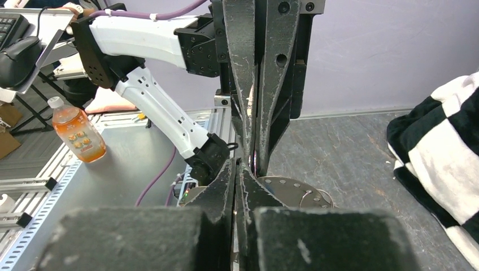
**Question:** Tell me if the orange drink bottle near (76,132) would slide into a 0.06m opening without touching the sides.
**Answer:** No.

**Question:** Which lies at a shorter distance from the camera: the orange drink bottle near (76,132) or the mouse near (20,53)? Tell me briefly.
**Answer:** The mouse is closer.

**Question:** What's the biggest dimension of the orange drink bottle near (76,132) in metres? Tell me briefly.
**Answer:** I'd say 0.202m.

